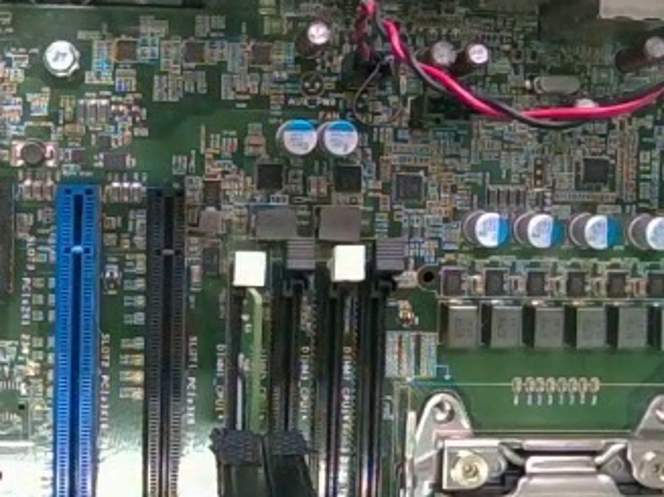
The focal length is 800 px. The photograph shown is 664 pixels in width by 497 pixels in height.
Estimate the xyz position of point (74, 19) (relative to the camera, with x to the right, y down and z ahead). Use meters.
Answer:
(-0.060, -0.054, 0.179)

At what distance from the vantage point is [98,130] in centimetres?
18.2

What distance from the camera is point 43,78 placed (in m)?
0.179

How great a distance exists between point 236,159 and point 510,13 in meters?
0.075

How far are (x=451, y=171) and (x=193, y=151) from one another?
6.2cm

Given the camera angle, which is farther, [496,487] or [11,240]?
[496,487]

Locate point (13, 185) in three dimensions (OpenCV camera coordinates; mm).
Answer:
(-74, -15, 178)

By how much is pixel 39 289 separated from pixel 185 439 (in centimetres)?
5.0

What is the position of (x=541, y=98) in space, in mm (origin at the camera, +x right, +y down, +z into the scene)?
(50, -37, 200)

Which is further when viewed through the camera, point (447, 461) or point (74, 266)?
point (447, 461)

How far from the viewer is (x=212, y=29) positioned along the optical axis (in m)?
0.185

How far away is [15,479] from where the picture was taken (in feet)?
0.607

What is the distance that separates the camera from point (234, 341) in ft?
0.627

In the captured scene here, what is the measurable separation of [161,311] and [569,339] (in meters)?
0.098

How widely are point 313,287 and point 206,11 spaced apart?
70 millimetres

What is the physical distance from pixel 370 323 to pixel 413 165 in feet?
0.129

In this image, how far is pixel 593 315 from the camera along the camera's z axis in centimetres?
20.1

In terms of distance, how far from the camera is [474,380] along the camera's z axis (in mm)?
203

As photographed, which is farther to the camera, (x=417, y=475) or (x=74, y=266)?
(x=417, y=475)

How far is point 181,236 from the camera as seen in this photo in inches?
7.26

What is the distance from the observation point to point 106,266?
0.185 meters
